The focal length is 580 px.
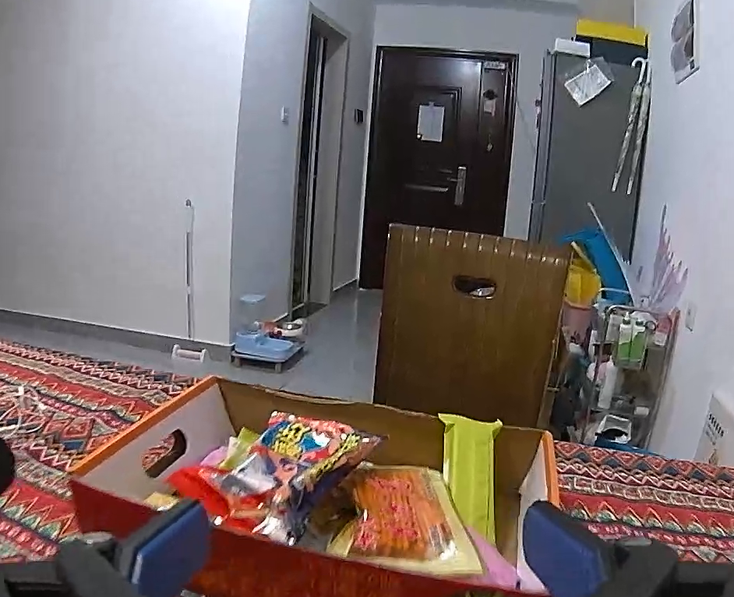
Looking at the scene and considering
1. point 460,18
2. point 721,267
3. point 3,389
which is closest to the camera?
point 3,389

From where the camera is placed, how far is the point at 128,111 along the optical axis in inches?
113.61

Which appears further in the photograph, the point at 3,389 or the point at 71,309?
the point at 71,309

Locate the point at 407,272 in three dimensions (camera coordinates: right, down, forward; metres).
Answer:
(0.087, -0.056, 1.243)

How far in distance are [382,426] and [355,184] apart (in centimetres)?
438.4

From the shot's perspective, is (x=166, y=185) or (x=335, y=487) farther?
(x=166, y=185)

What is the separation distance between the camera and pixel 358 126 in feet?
15.18

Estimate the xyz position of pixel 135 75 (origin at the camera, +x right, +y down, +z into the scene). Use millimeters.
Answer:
(-1244, -1251, 2832)

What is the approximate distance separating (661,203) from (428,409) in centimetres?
167.2

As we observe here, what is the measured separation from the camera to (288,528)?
0.34m

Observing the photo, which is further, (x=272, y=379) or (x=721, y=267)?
(x=272, y=379)

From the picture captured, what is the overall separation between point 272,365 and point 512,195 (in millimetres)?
2651

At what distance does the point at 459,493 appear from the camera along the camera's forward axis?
1.405 feet

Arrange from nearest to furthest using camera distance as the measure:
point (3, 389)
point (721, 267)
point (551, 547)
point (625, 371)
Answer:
point (551, 547)
point (3, 389)
point (721, 267)
point (625, 371)

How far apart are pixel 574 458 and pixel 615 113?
262.5cm

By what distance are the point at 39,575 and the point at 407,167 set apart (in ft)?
16.04

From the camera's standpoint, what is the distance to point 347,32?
13.431 ft

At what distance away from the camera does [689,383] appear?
1.57m

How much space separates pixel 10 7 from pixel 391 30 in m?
3.01

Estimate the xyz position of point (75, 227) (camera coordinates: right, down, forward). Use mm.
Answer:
(-1707, -462, 3109)

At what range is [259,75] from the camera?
2898 millimetres

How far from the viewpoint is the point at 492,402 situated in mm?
1203

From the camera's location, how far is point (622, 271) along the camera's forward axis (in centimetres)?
227.8
